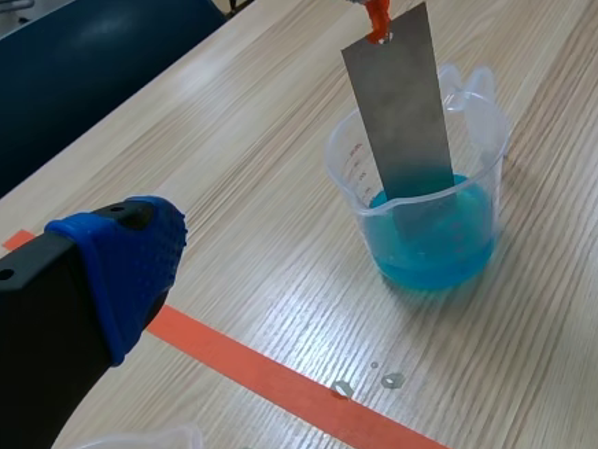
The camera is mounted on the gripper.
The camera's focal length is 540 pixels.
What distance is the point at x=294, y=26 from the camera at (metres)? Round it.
around 0.60 m
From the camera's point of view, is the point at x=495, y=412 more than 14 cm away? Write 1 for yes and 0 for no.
1
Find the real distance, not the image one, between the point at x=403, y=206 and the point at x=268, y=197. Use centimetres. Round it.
around 17 cm
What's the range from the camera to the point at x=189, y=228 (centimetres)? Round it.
around 41 cm
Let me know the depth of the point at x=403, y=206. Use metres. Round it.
around 0.25 m
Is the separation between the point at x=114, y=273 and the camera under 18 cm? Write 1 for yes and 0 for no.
1
